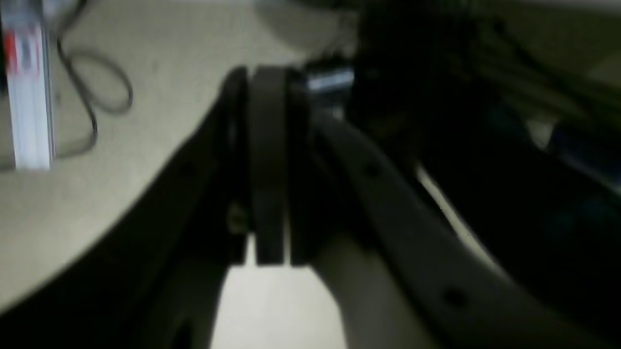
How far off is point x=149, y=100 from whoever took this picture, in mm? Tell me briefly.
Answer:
Point x=149, y=100 lies at roughly 912 mm from the camera.
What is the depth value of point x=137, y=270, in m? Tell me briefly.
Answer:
Point x=137, y=270 sits 0.061 m from the camera.
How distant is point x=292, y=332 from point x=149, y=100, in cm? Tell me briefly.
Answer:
distance from point x=149, y=100 to point x=292, y=332 is roughly 74.5 cm
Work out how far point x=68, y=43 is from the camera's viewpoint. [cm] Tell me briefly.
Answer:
Measured from the camera, point x=68, y=43 is 81.7 cm away.
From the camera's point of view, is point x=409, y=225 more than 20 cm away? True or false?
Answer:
false
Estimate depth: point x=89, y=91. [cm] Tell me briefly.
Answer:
The camera is separated from point x=89, y=91 by 86.7 cm.
